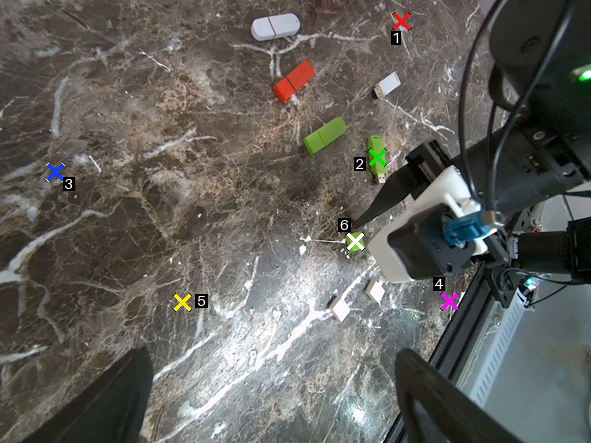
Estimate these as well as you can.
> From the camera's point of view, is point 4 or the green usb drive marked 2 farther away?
point 4
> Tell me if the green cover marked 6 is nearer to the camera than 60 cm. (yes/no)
yes
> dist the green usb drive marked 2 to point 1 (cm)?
22.4
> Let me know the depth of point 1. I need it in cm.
38.4
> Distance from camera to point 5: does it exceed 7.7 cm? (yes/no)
yes
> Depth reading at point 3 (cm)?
15.1
